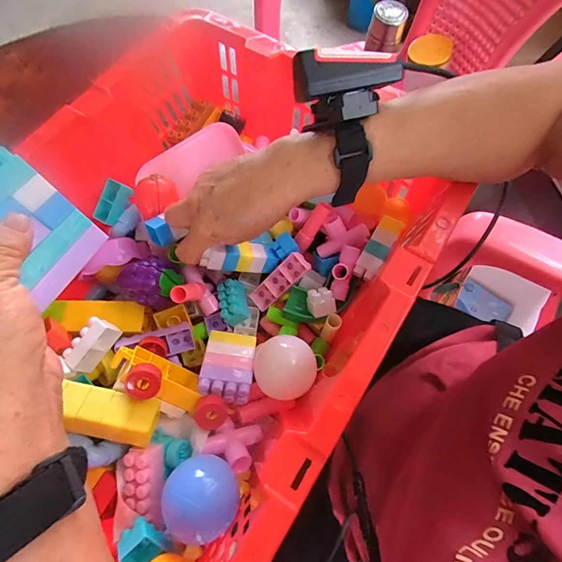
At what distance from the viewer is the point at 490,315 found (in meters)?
0.935

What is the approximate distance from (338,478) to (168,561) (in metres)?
0.193

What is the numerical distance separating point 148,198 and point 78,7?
1.729 m

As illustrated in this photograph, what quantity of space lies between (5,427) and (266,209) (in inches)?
8.03

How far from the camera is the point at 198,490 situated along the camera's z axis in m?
0.269

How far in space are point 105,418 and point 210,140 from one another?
28.2 centimetres

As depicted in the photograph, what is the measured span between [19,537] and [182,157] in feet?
1.091

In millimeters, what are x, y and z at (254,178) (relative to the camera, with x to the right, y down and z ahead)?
(-20, -78, 271)

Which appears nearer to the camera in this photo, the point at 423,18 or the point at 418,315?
the point at 418,315

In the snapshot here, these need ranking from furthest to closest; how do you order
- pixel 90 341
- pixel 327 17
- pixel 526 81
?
pixel 327 17
pixel 90 341
pixel 526 81

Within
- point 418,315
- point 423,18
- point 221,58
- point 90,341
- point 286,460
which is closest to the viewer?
point 286,460

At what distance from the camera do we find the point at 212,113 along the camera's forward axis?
41.7 centimetres

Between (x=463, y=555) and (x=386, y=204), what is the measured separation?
0.986ft

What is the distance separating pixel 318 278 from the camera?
15.71 inches

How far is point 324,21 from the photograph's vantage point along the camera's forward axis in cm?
136.6

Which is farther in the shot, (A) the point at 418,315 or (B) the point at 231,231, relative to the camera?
(A) the point at 418,315

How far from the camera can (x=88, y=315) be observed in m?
0.351

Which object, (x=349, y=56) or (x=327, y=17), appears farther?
(x=327, y=17)

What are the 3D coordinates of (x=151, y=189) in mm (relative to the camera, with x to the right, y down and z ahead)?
(-129, -91, 356)

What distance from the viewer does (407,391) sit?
1.230 ft

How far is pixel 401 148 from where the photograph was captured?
26.0 centimetres

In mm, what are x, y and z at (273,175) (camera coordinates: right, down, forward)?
(-6, -79, 269)

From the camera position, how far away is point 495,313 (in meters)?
0.931
